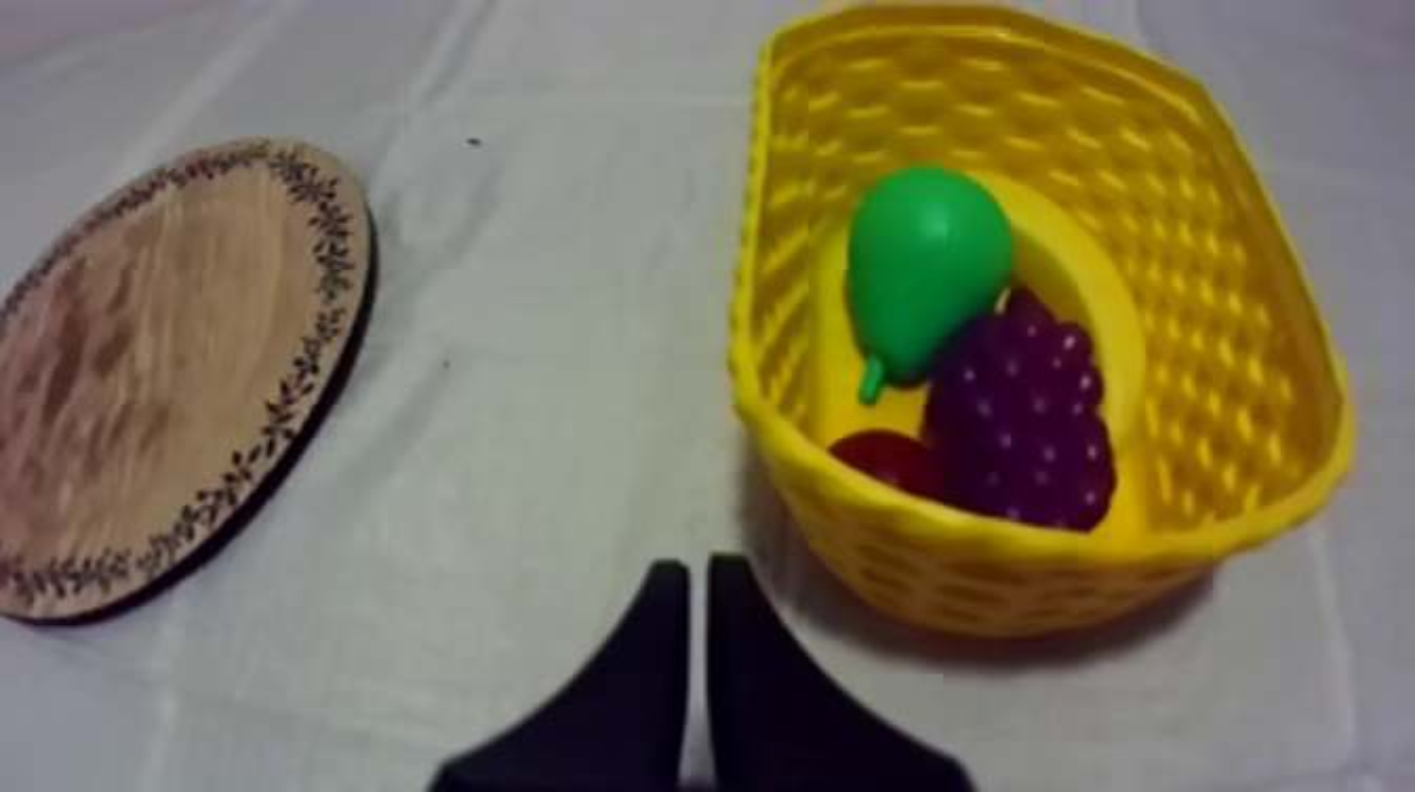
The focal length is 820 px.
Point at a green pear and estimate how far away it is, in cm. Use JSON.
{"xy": [929, 264], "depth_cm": 27.8}
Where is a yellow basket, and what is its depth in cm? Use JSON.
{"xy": [1232, 317], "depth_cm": 24.7}
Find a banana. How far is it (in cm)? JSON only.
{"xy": [1083, 276], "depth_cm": 30.4}
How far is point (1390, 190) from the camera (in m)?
0.383
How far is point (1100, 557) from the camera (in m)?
0.167
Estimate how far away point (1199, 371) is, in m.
0.263
